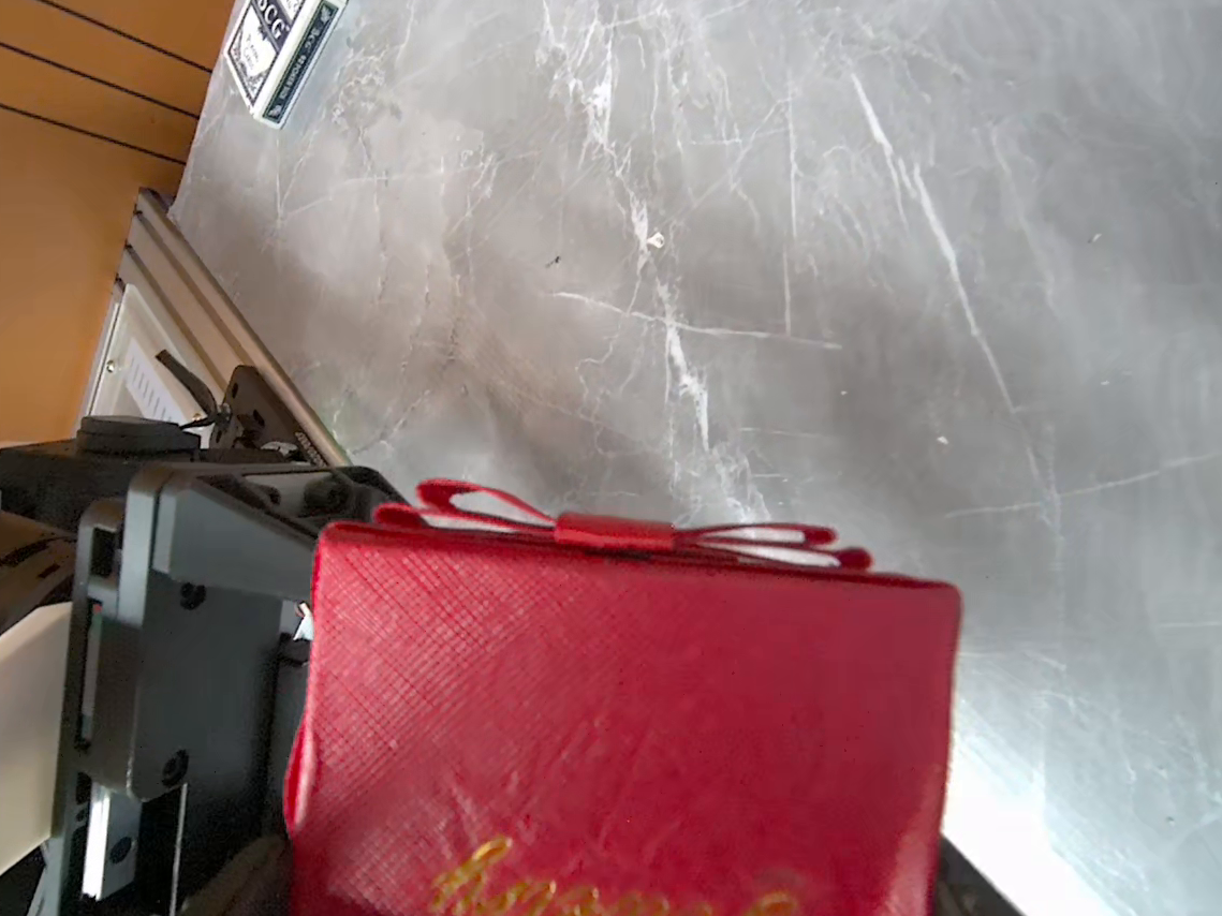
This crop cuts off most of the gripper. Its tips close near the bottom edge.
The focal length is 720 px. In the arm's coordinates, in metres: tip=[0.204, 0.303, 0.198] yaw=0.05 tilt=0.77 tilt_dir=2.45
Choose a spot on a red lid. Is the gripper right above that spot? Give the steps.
Red lid: at (616, 727)
Spot straight below the gripper: (601, 875)
Gap right in the image ≈ 0.007 m
Gap up in the image ≈ 0.021 m
Image right, in the arm's axes = (cos(yaw), sin(yaw)) = (cos(0.05), sin(0.05)) = (0.999, 0.050)
Image up, in the arm's axes = (-sin(yaw), cos(yaw)) = (-0.050, 0.999)
Move = gap right · image right + gap up · image up = 0.007 · (0.999, 0.050) + 0.021 · (-0.050, 0.999) = (0.006, 0.021) m
Target = tip + move = (0.204, 0.303) + (0.006, 0.021) = (0.210, 0.324) m
Length of the move = √(0.006² + 0.021²) = 0.022 m
Lined up (within 0.02 m)? 0.022 ≥ 0.02, so no
